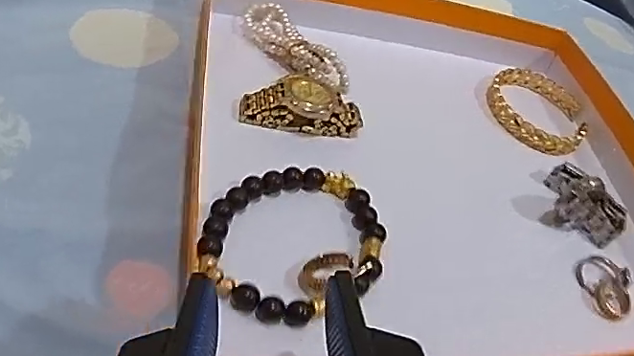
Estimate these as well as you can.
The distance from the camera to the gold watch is 22 centimeters.
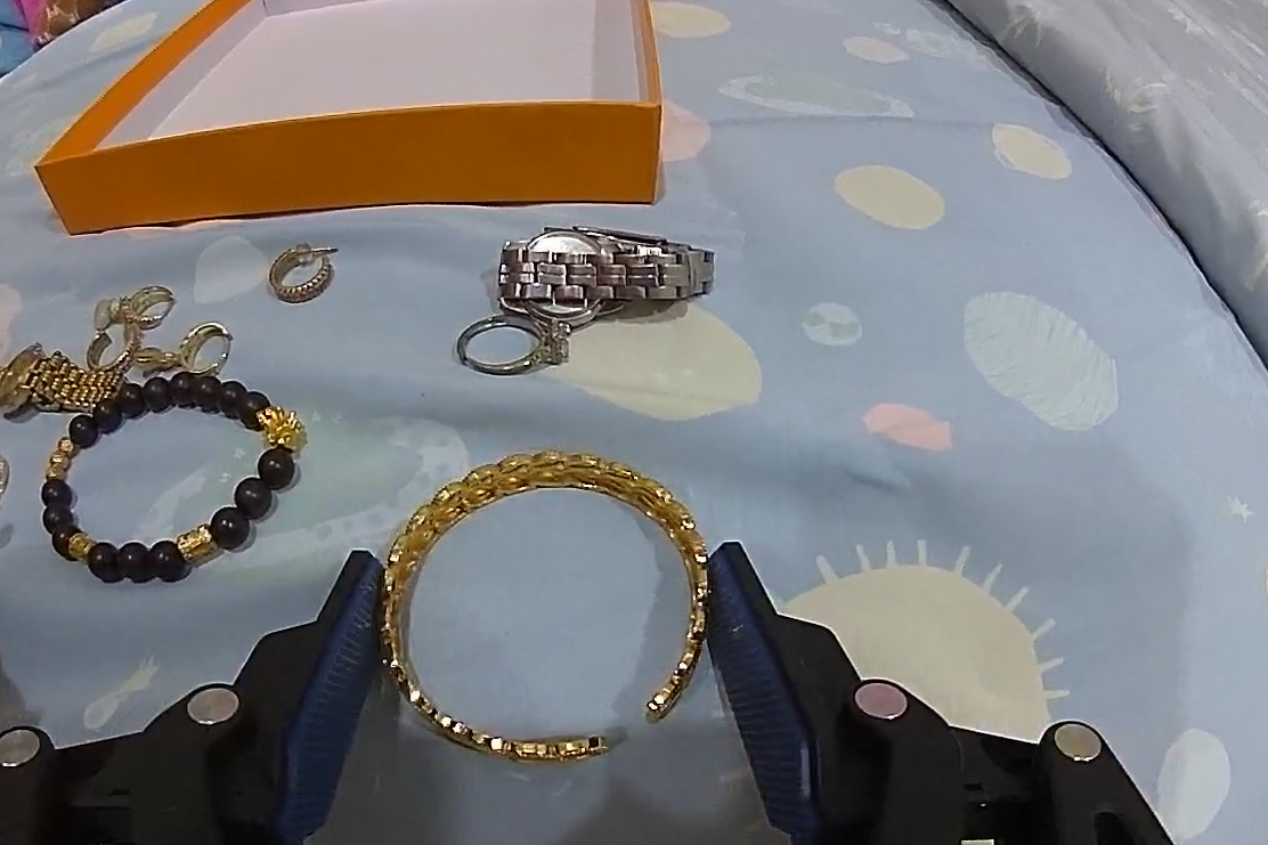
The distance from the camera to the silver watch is 16 centimeters.
